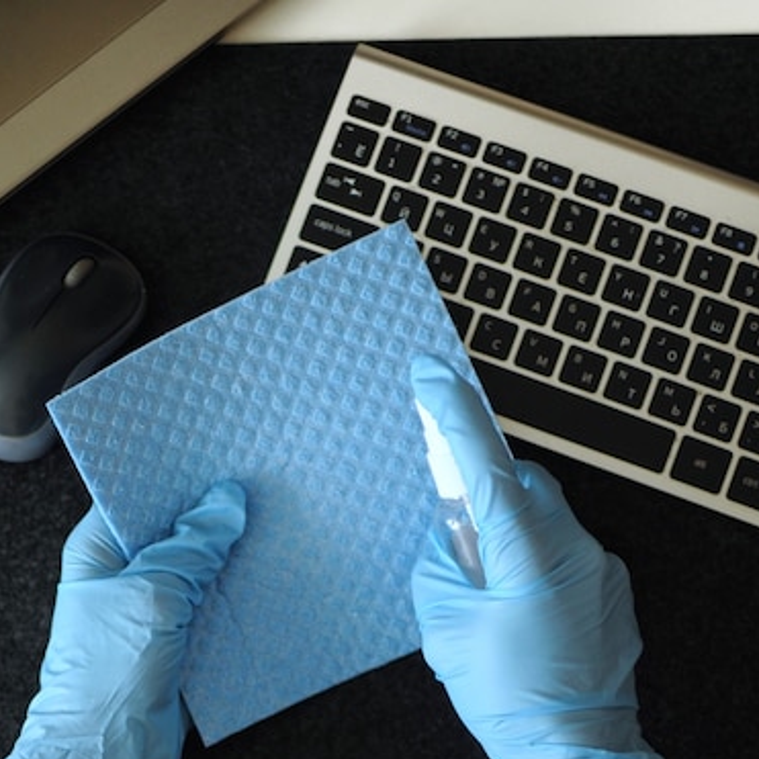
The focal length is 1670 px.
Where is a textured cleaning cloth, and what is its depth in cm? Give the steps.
Pixel: (291, 463)
Edge pixels: (246, 725), (316, 262)
Size in the image = √((316 - 246)² + (725 - 262)²) = 468 px
Real size ≈ 18.4 cm
Depth = focal length · real size / size in the image = 1670 · 18.4 / 468 = 65.7 cm
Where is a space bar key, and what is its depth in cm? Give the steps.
Pixel: (575, 418)
Edge pixels: (477, 373), (667, 455)
Size in the image = √((667 - 477)² + (455 - 373)²) = 207 px
Real size ≈ 8.1 cm
Depth = focal length · real size / size in the image = 1670 · 8.1 / 207 = 65.3 cm
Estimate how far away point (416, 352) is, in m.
0.654
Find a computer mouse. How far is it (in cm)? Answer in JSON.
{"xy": [37, 342], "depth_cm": 65.6}
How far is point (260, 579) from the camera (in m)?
0.670
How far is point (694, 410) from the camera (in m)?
0.653
